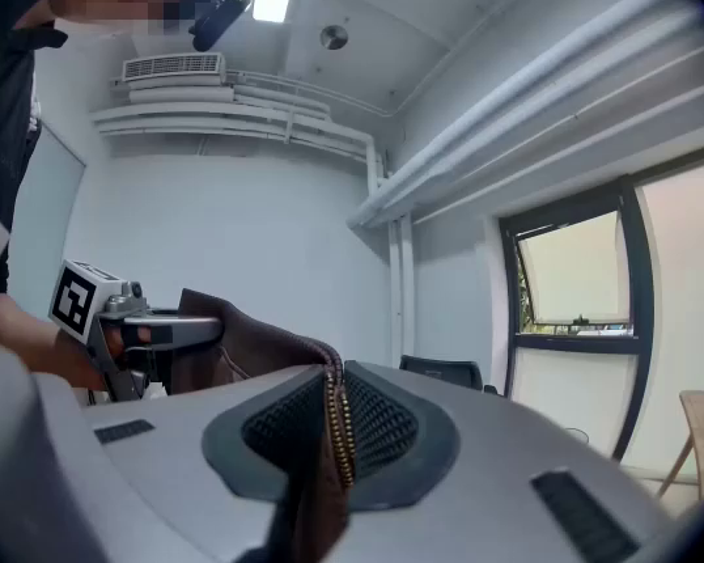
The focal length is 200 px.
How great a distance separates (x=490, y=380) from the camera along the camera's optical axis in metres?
1.160

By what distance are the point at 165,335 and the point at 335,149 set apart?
84.61 inches

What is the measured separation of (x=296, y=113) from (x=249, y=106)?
421 mm

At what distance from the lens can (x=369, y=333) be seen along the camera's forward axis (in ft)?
6.762

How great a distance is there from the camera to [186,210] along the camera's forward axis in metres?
1.415

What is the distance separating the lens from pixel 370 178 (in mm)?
1625

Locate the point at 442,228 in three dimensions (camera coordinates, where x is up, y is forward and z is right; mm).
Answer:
(443, 1598, 784)

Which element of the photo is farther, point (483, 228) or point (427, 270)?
point (427, 270)

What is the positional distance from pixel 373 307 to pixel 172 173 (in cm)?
253.4

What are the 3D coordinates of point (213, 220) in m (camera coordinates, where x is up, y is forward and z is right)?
(0.557, 1.525, -1.275)

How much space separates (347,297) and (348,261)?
37.6 centimetres

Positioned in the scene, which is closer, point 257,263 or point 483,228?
point 483,228

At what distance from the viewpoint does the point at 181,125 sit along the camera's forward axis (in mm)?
1082

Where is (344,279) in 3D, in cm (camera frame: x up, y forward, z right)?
(1.9, 199.1, -7.1)

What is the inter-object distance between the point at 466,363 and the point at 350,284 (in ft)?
4.741

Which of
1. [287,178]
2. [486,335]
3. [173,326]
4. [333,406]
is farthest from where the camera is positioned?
[287,178]

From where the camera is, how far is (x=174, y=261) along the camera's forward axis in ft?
4.485

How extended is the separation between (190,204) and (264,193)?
2.445 ft

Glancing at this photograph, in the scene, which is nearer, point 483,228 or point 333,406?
point 333,406

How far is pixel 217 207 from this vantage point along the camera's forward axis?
1.540m

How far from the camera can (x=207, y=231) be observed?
4.910 feet

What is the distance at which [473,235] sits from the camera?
1.327 metres

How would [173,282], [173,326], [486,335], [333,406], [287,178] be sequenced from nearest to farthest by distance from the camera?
[333,406], [173,326], [486,335], [173,282], [287,178]
